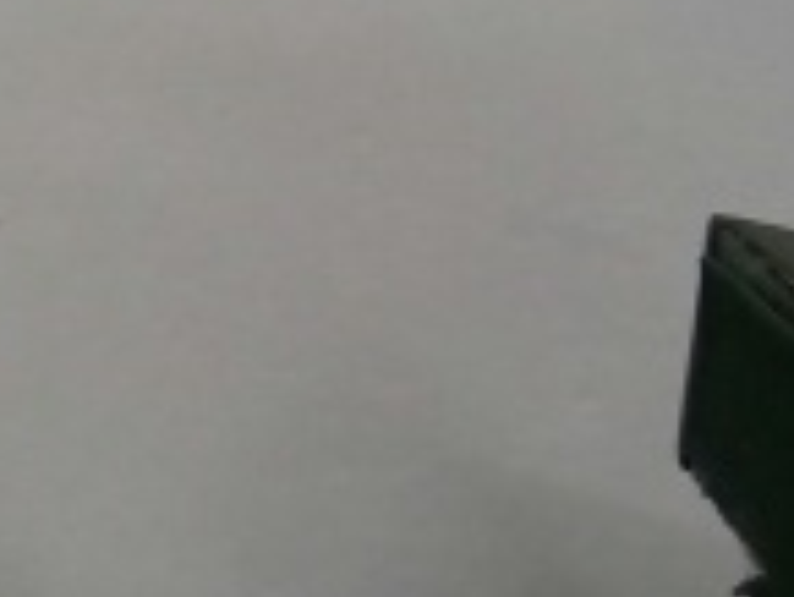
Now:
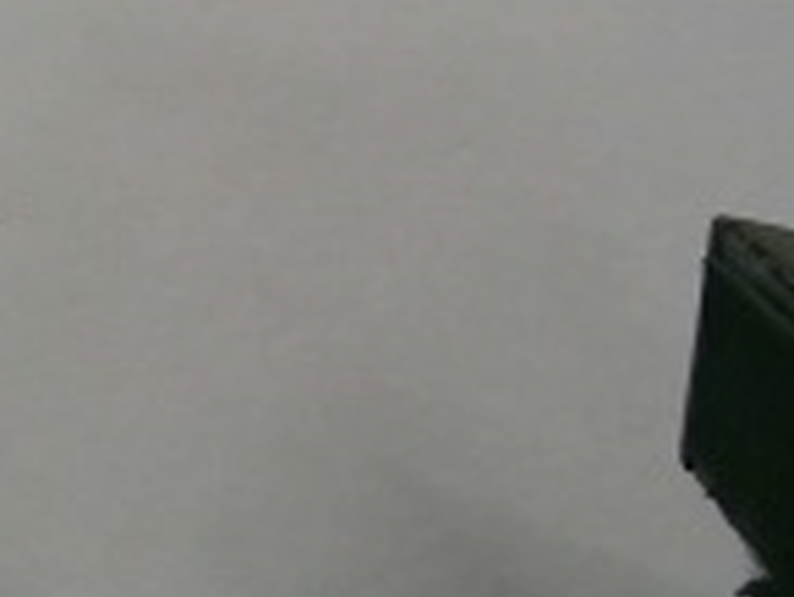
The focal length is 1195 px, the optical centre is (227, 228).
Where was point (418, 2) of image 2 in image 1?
out of view
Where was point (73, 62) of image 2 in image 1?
out of view
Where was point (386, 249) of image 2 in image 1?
[280, 245]
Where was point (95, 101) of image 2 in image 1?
out of view
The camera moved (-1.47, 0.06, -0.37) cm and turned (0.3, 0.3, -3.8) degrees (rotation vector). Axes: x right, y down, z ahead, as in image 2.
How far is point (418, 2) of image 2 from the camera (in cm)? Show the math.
Match in image 1: out of view, so can't triangulate
Depth by eye ~ 17.7 cm
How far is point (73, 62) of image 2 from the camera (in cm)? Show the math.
Match in image 1: out of view, so can't triangulate
Depth by eye ~ 17.4 cm
